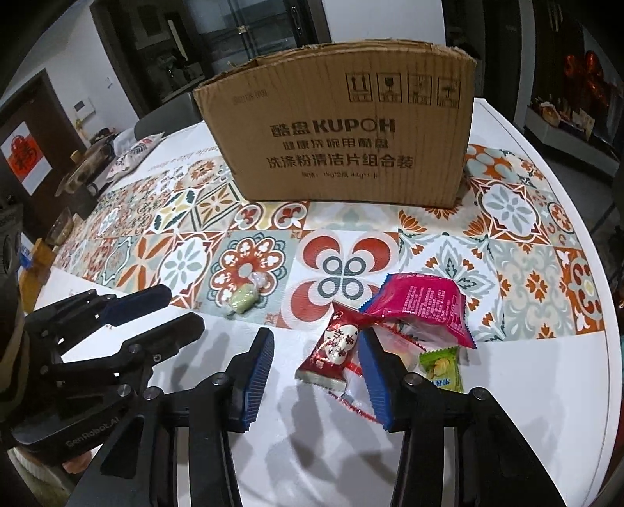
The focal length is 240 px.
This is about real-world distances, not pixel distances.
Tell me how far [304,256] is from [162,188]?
0.362 m

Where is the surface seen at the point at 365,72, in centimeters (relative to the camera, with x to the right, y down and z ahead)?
(3.4, -13.3, 12.0)

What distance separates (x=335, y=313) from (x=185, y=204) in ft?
0.959

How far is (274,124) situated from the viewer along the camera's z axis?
17.5cm

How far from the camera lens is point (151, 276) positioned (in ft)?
0.824

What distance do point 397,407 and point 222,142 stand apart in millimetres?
245

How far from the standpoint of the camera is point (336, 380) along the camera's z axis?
14.8 cm

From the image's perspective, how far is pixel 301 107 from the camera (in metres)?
0.157

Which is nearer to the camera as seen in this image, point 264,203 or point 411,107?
point 411,107

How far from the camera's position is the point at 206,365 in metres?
0.176

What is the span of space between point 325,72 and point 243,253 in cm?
18.2

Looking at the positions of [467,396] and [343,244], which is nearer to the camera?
[467,396]

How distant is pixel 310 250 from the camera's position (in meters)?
0.218

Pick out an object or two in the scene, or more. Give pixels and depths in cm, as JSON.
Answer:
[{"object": "red snack packet", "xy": [335, 351], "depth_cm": 14.6}]

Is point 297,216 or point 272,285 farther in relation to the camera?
point 297,216

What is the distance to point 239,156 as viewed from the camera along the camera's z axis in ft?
0.702

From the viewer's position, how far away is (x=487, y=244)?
18.2 cm

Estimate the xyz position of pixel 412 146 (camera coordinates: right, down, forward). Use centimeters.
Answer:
(7.8, -9.8, 16.4)
